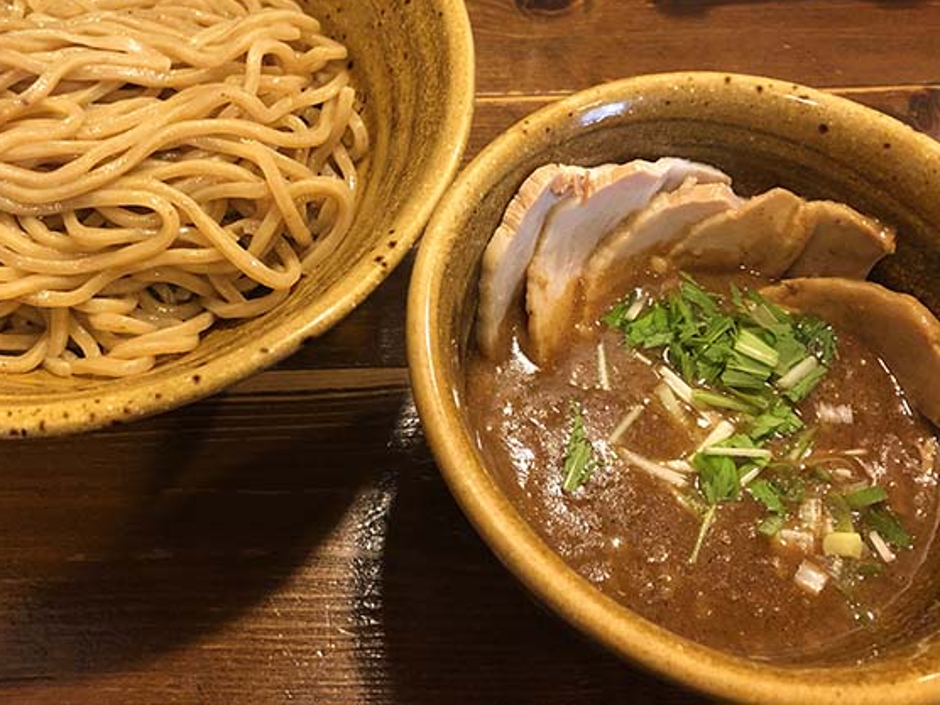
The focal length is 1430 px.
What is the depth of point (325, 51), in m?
0.44
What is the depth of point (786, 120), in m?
0.37
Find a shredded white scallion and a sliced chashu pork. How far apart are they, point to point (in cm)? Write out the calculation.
Shredded white scallion: at (653, 469), depth ~ 35.1 cm
Sliced chashu pork: at (587, 234), depth ~ 37.5 cm
Difference in the image plane ~ 5.9 cm
Depth difference = 37.5 - 35.1 = 2.4 cm
Straight-line distance = sqrt(difference in the image plane**2 + depth difference**2) = sqrt(5.9**2 + 2.4**2) = 6.4 cm
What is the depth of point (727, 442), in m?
0.35
